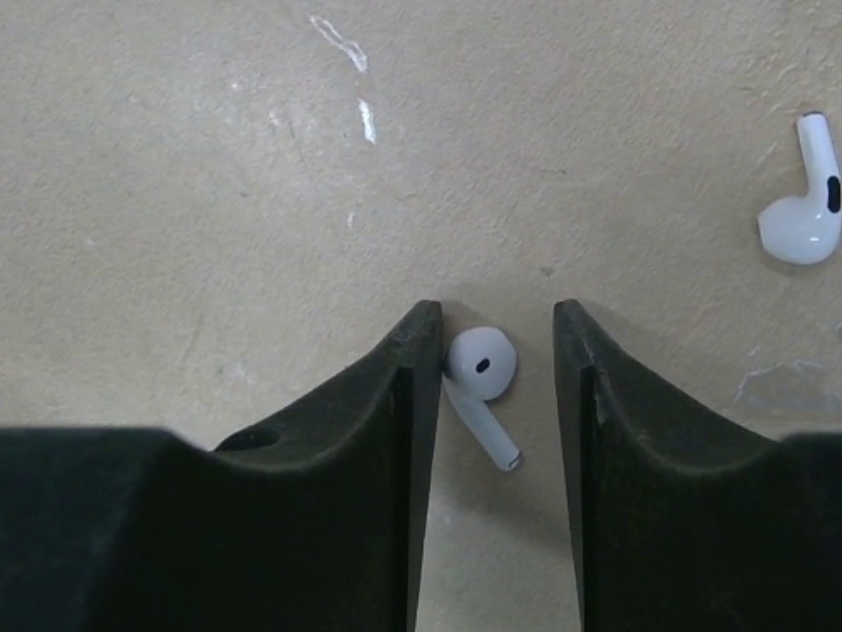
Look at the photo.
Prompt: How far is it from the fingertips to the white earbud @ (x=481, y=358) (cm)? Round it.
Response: 1

